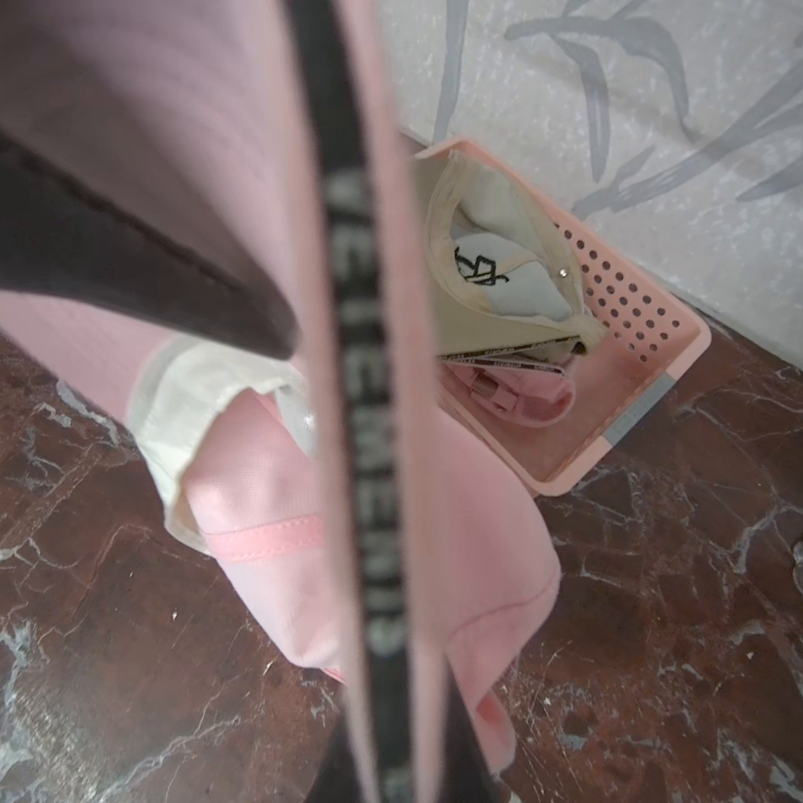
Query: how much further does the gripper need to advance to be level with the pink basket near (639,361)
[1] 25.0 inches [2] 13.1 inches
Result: [2] 13.1 inches
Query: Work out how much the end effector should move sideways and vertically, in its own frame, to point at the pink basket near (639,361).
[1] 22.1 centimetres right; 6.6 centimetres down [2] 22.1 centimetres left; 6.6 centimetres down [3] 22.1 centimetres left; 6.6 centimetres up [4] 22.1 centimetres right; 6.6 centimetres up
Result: [1] 22.1 centimetres right; 6.6 centimetres down
